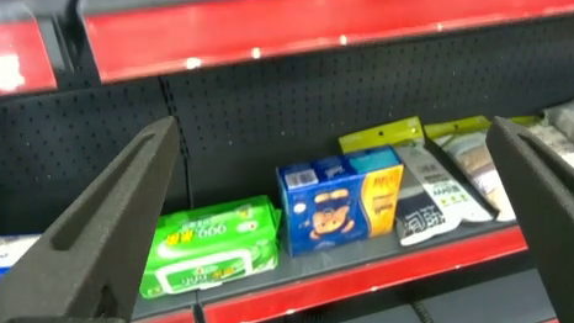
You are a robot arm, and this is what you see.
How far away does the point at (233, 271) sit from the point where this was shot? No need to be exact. Estimated at 54cm.
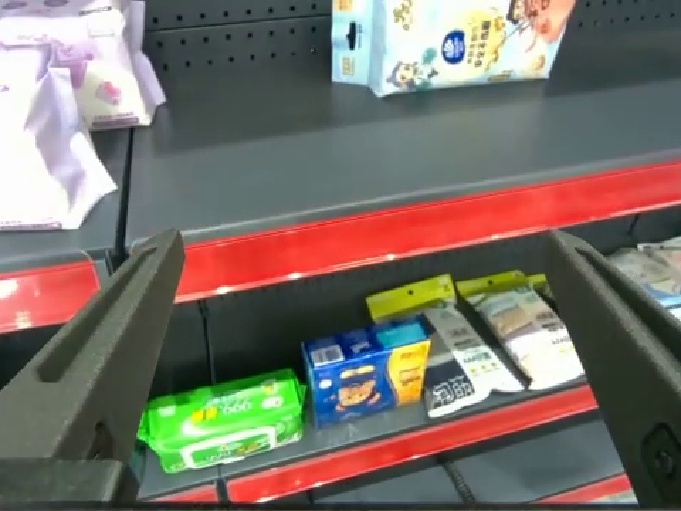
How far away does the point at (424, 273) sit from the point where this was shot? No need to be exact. Estimated at 82cm.
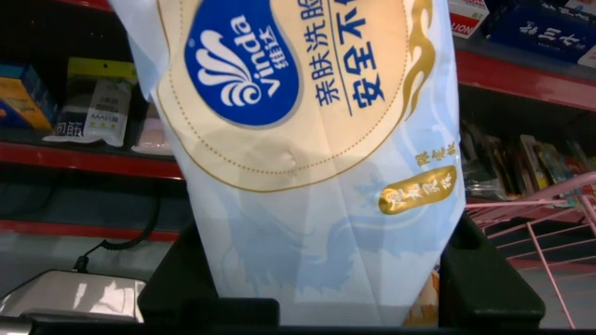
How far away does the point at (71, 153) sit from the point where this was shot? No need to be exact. Estimated at 63cm.
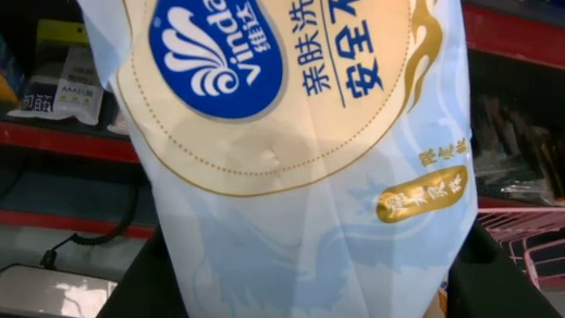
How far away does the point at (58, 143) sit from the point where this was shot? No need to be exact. Estimated at 65cm.
